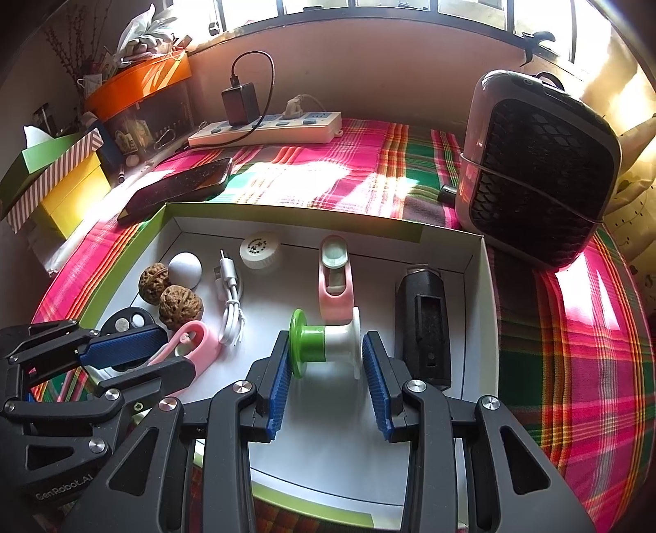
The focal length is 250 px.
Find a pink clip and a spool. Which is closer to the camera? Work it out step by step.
Pink clip: at (335, 306), depth ≈ 12.8 cm
Spool: at (310, 343), depth ≈ 10.7 cm
Compare the depths: 10.7 < 12.8
Answer: spool
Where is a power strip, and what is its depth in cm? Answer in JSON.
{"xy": [310, 126], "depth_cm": 28.5}
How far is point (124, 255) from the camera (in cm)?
14.6
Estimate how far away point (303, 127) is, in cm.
28.8
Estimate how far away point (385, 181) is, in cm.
23.0
